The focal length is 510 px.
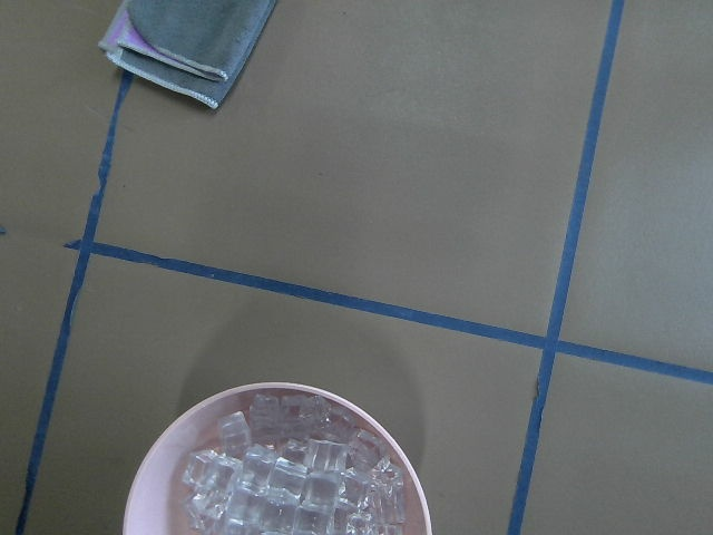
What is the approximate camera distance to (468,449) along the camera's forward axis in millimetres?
424

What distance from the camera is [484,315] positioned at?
1.411 feet

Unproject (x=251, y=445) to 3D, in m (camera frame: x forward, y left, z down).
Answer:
(0.390, 0.081, 0.136)

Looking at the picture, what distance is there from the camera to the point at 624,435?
0.419 meters

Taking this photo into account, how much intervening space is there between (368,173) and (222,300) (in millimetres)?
165

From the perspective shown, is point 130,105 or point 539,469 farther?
point 130,105

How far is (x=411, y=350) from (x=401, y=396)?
0.039 metres

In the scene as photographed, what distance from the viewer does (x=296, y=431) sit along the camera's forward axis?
39.2 centimetres

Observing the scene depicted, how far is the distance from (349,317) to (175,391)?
0.527 feet

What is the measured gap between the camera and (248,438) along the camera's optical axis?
0.390m

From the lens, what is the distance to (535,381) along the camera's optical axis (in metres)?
0.425

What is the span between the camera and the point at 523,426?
0.423 meters

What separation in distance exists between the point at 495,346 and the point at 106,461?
34.2 centimetres

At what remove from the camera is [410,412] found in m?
0.428

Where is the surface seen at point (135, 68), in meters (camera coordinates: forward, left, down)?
(0.443, 0.192, -0.170)

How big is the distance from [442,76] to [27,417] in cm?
46.2

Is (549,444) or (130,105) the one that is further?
(130,105)

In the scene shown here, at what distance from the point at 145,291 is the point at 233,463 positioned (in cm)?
16.6

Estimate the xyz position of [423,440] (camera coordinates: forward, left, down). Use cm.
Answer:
(42.6, -5.5, 14.5)

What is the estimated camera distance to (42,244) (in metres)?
0.448
